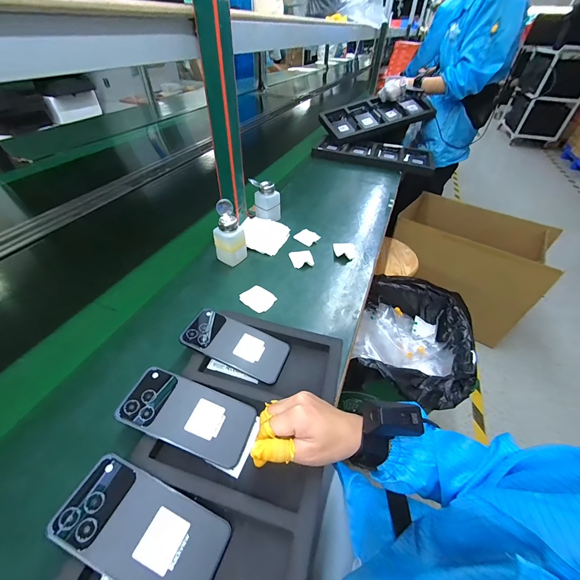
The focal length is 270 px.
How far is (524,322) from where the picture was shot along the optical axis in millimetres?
1351

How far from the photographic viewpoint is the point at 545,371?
119.0cm

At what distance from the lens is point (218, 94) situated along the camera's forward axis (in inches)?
19.58

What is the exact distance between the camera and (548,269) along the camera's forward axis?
1010mm

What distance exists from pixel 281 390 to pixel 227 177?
1.519 ft

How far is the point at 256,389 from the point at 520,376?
1.284 meters

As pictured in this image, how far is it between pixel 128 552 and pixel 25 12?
0.537 metres

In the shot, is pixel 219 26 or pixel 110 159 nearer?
pixel 219 26

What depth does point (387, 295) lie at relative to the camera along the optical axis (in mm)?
818

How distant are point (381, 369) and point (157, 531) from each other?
1.353 ft

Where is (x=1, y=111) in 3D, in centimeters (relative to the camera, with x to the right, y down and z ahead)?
(-147.7, -91.4, 140.6)

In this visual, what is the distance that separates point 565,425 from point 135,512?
144.2 centimetres

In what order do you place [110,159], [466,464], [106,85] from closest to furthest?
[466,464], [106,85], [110,159]

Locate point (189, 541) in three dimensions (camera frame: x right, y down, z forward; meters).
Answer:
(-0.101, 0.252, 0.275)

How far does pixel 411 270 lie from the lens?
1.095m

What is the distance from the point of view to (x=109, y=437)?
35.7 cm

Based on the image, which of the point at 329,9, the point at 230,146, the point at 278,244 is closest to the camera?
the point at 230,146

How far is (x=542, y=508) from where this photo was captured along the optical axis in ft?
0.563

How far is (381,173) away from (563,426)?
3.847 ft

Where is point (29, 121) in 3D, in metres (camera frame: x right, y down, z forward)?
(-1.440, -0.929, 1.516)

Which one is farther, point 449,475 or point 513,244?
point 513,244

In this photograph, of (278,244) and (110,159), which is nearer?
(278,244)

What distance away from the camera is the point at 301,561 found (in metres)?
0.266
